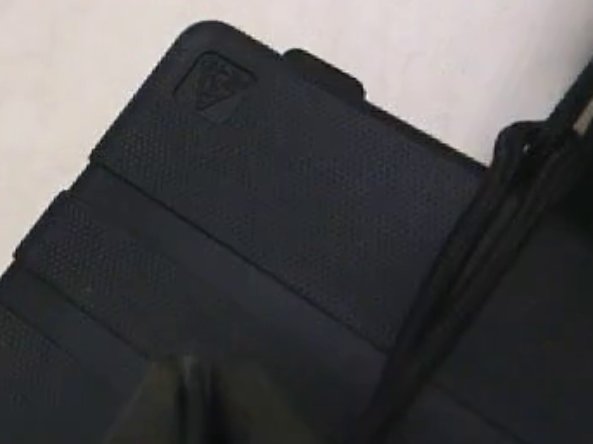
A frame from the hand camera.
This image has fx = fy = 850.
Tell me how far into the scene the spot at pixel <139, 59> sits, measured from the camera.
(A) 32 centimeters
(B) 68 centimeters
A
what depth is the spot at pixel <78, 78> at
(A) 15 centimeters
(B) 7 centimeters
(C) 3 centimeters
(D) 32 centimeters
D
In the actual world, the spot at pixel <139, 59> is how far from the spot at pixel <464, 95>?
(A) 21 centimeters
(B) 7 centimeters
(C) 35 centimeters
(D) 12 centimeters
D
Depth estimate for the spot at pixel <111, 7>, please.
(A) 33 centimeters
(B) 64 centimeters
A
I'd like the distance from the camera to the spot at pixel <147, 25>.
(A) 17 centimeters
(B) 33 centimeters
(C) 9 centimeters
B
Say the depth of the spot at pixel <516, 82>.
(A) 65 centimeters
(B) 31 centimeters
(C) 135 centimeters
(D) 280 centimeters
B
Estimate the real-world distance between the spot at pixel <78, 78> and the spot at pixel <516, 82>.
(A) 37 centimeters
(B) 24 centimeters
(C) 16 centimeters
C
Work out how far the spot at pixel <464, 95> is from the camera's viewpoint.
(A) 31 centimeters
(B) 19 centimeters
A
